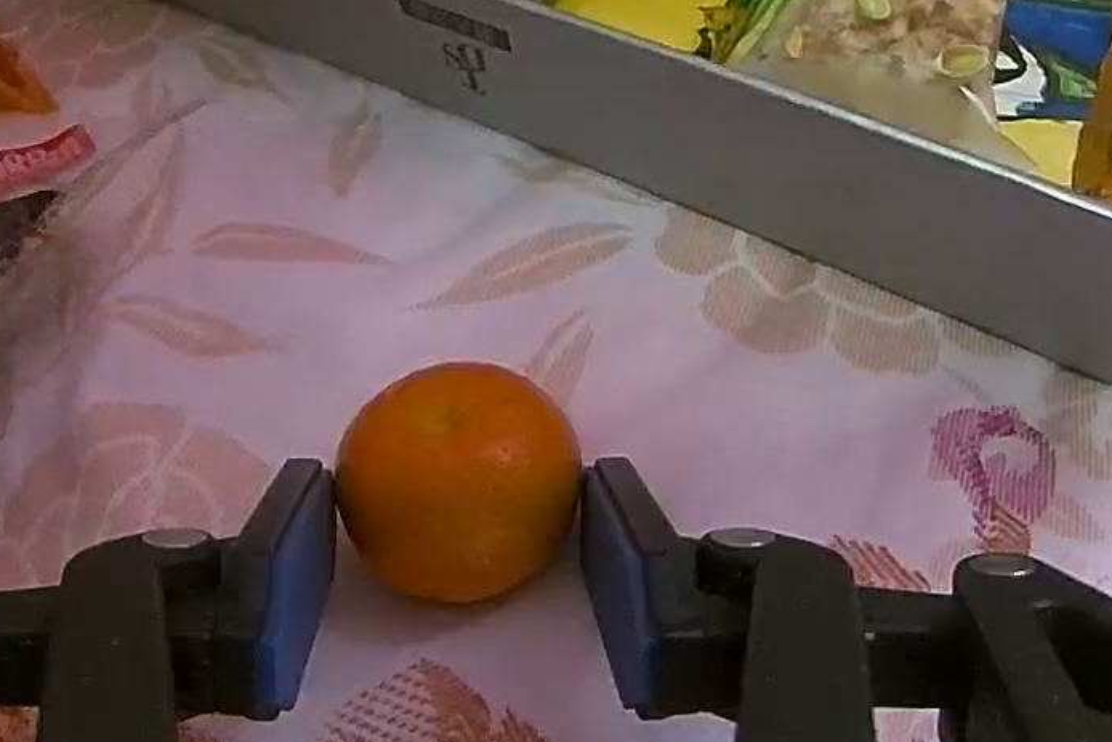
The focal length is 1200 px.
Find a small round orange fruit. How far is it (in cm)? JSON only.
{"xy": [457, 468], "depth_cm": 13.7}
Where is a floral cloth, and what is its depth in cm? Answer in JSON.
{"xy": [269, 172], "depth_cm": 22.7}
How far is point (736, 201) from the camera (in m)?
0.199
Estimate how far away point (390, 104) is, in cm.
23.8
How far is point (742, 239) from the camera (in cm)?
20.2
